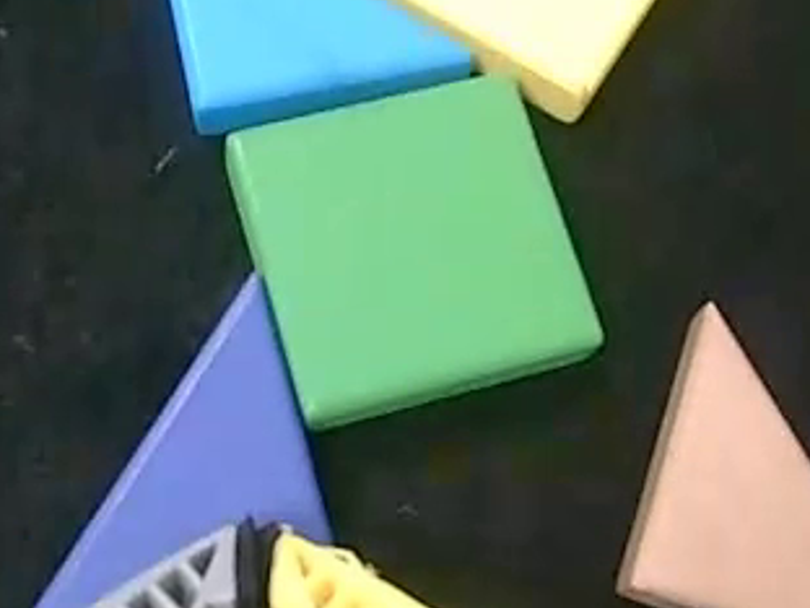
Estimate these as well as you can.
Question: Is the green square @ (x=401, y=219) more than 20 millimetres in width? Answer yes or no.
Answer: Yes.

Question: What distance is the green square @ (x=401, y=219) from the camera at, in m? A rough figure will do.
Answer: Roughly 0.14 metres.

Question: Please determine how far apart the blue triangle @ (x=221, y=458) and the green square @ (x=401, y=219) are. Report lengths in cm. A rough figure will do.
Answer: Roughly 3 centimetres.

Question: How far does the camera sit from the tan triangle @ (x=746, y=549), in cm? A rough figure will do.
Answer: Roughly 13 centimetres.

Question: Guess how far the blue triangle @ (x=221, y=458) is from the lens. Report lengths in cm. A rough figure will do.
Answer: Roughly 13 centimetres.

